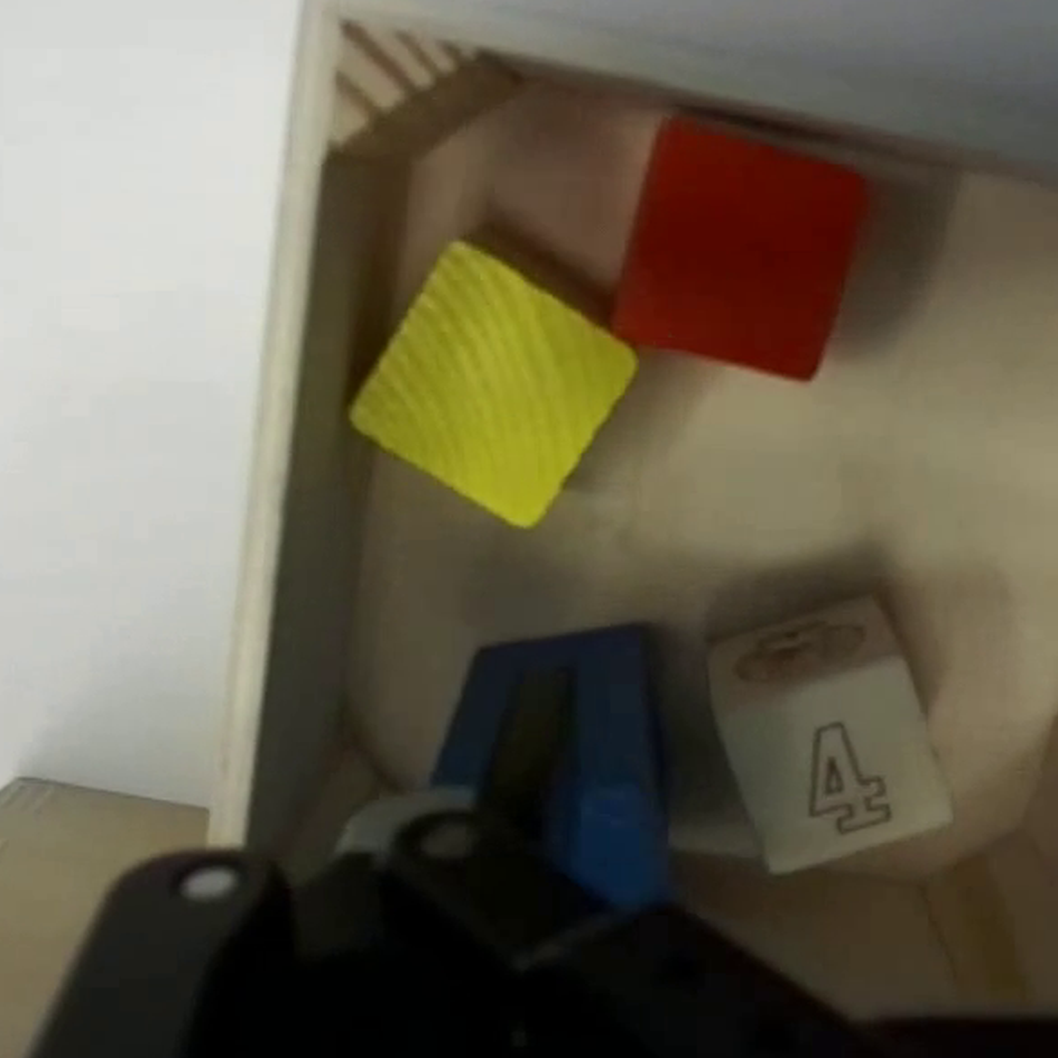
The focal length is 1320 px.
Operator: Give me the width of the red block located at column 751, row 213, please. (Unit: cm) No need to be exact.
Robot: 3 cm
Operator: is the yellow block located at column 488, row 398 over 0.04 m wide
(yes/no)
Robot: No
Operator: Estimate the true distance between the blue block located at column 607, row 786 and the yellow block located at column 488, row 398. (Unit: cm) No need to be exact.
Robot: 6 cm
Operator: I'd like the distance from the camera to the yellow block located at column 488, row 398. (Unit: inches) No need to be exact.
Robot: 7 in
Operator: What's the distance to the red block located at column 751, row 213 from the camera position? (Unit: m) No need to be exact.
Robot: 0.18 m
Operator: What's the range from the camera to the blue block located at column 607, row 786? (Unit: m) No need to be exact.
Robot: 0.18 m
